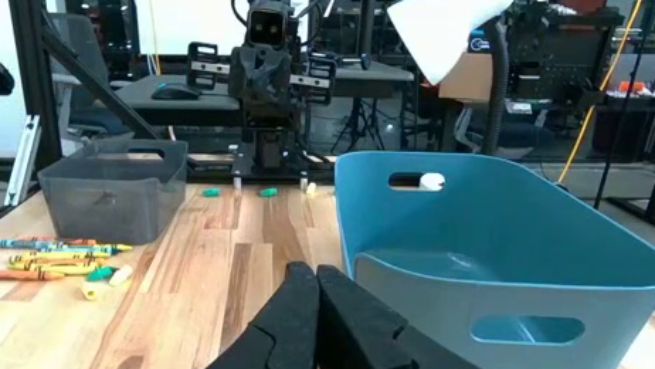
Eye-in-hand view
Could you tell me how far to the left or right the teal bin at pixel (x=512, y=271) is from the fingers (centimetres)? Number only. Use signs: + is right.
+21.7
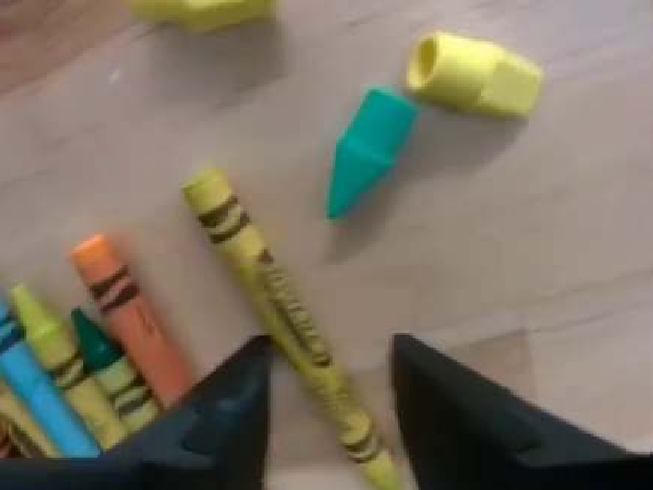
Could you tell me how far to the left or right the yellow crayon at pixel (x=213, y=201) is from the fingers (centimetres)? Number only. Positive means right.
-2.5
